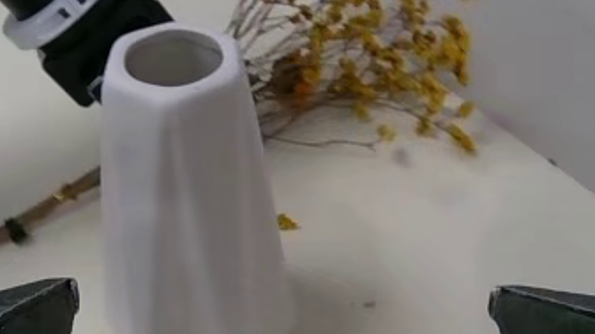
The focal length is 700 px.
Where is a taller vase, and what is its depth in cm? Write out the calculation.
Location: (196, 287)
Opposite edges: (102, 230), (270, 196)
Apparent size = sqrt((270 - 102)^2 + (230 - 196)^2) = 171 px
Real size: about 6.0 cm
Distance from the camera = focal length * real size / apparent size = 700 * 6.0 / 171 = 24.6 cm
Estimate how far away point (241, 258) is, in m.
0.24
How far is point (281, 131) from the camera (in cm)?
40.8
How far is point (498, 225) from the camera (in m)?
0.36
